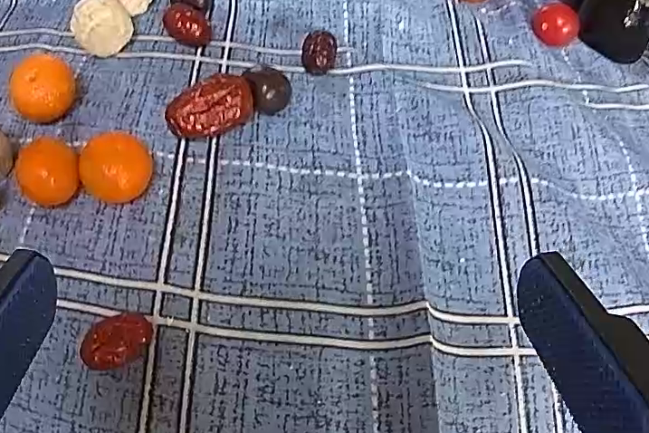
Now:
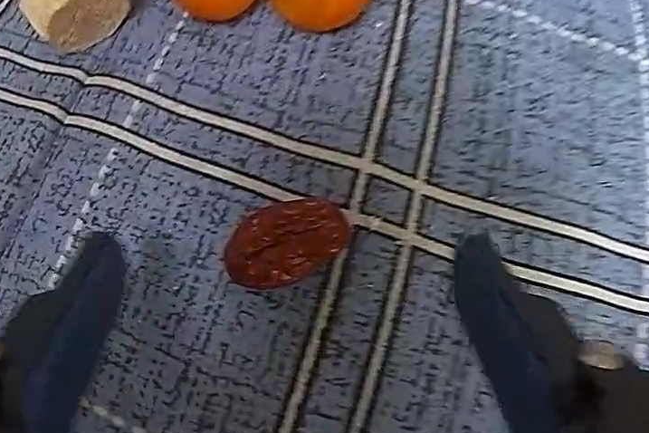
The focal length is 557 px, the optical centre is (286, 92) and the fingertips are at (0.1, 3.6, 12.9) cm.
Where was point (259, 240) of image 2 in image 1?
[98, 341]
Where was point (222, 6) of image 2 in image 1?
[55, 197]
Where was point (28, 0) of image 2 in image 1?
out of view
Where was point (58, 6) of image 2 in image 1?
out of view
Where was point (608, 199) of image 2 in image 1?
[332, 280]
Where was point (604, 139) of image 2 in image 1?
[326, 240]
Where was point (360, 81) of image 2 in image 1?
[151, 232]
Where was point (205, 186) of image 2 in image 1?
[64, 314]
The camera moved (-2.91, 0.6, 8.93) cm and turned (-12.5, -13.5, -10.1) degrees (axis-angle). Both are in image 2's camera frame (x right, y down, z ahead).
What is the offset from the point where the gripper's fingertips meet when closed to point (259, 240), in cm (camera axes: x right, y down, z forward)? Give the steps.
Same point in image 1: (98, 341)
Lens distortion: too large to triangulate
Depth by eye: about 12.5 cm
Right of the camera = (x - centre x) * depth / focal length = (259 - 286) * 12.5 / 557 = -0.6 cm
Down from the camera = (y - centre y) * depth / focal length = (240 - 92) * 12.5 / 557 = 3.3 cm
Offset = (right, down, depth) - fingertips = (-0.6, 3.3, 12.5) - (0.1, 3.6, 12.9) = (-0.7, -0.3, -0.4) cm
Between the fingers? yes
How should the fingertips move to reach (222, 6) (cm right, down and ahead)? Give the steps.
Same point in image 1: (55, 197)
Lens distortion: too large to triangulate
Depth by eye: about 16.7 cm
Right of the camera = (x - centre x) * depth / focal length = (222 - 286) * 16.7 / 557 = -1.9 cm
Down from the camera = (y - centre y) * depth / focal length = (6 - 92) * 16.7 / 557 = -2.6 cm
Offset = (right, down, depth) - fingertips = (-1.9, -2.6, 16.7) - (0.1, 3.6, 12.9) = (-2.0, -6.2, 3.8) cm
Between the fingers? no
